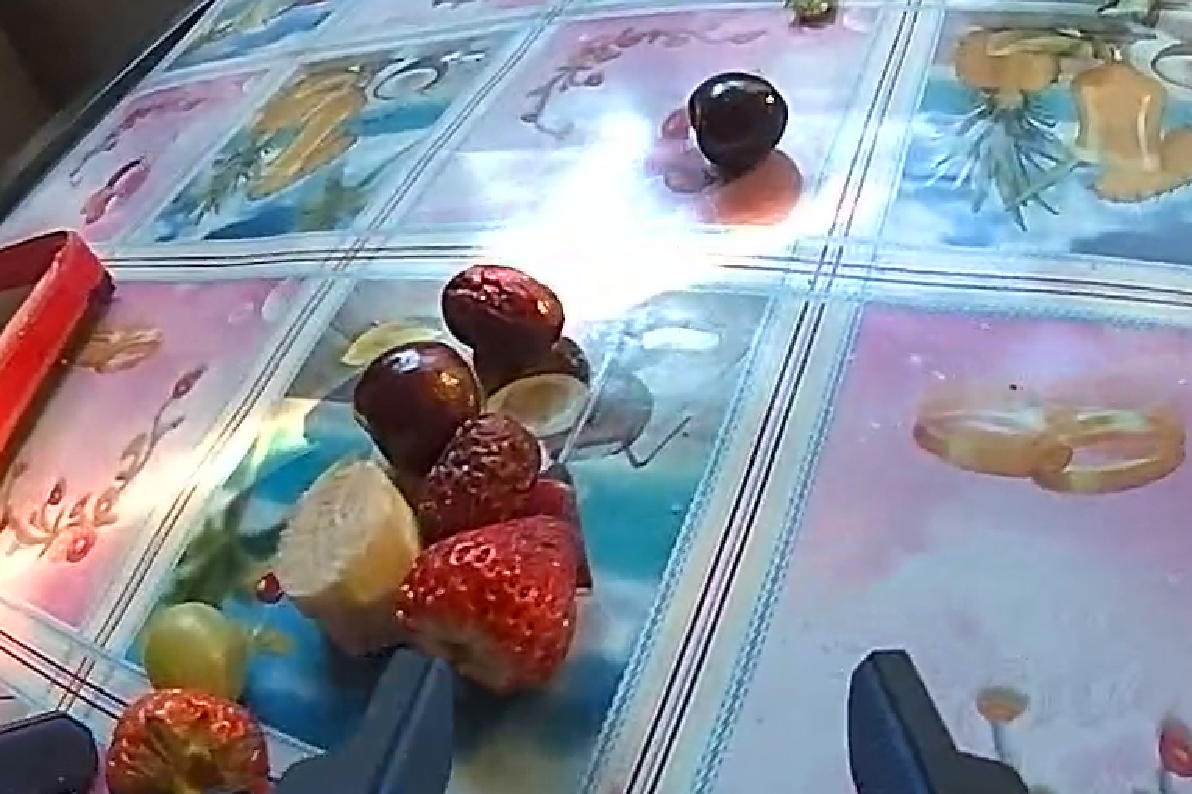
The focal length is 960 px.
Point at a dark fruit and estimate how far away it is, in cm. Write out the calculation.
Position in the image: (735, 116)
Opposite edges: (699, 148), (773, 87)
Apparent size = √((773 - 699)² + (148 - 87)²) = 96 px
True size ≈ 2.5 cm
Distance = focal length × true size / apparent size = 960 × 2.5 / 96 = 25.0 cm
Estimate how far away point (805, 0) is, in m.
0.294
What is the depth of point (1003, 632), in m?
0.149
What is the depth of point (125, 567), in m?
0.216
